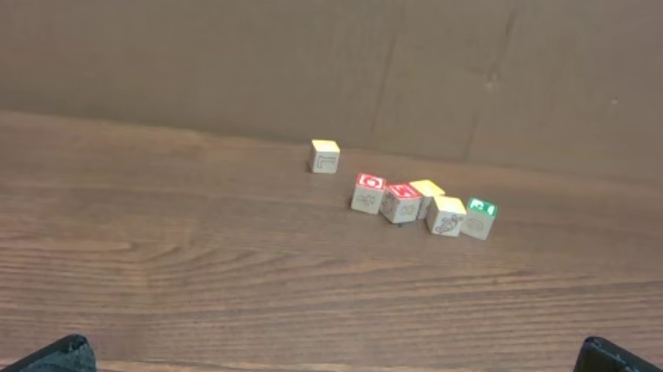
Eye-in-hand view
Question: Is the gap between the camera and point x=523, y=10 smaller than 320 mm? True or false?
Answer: false

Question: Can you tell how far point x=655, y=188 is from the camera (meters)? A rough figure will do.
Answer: Depth: 0.70 m.

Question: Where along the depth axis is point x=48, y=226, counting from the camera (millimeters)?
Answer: Point x=48, y=226 sits about 375 mm away.

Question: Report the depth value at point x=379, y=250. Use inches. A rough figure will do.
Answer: Around 17 in.

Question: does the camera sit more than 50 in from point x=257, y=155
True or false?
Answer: false

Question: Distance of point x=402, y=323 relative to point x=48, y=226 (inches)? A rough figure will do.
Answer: I get 12 in.

